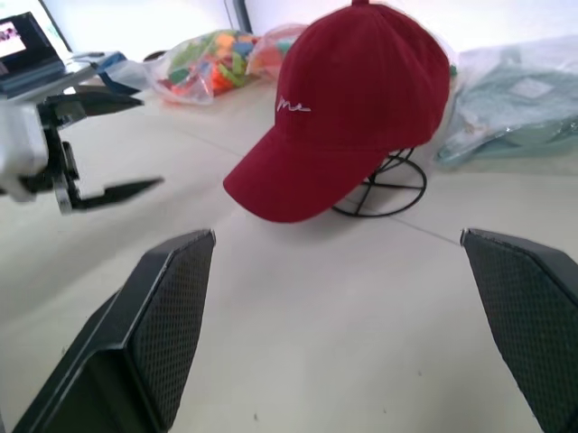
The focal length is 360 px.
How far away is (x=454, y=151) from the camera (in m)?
0.418

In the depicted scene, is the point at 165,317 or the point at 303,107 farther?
the point at 303,107

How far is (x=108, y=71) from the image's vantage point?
31.04 inches

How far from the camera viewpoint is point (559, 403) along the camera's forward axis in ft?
0.214

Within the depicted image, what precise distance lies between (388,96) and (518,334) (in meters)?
0.279

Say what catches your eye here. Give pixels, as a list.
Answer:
- black wire hat stand (384, 188)

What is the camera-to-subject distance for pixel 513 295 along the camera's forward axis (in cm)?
7.8

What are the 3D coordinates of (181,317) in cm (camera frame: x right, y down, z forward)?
(-2.1, 2.1, 7.3)

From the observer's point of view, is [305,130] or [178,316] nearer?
[178,316]

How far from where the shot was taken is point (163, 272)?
0.069m

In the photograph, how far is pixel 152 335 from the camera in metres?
0.063

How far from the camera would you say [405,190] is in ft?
1.360

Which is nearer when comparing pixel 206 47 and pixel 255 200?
pixel 255 200

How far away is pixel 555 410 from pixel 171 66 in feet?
2.948

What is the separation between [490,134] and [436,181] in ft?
0.261

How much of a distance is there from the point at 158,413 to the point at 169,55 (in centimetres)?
91.7

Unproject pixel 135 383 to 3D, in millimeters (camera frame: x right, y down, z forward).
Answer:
(-25, 28, 59)

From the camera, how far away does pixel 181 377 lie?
2.88 inches
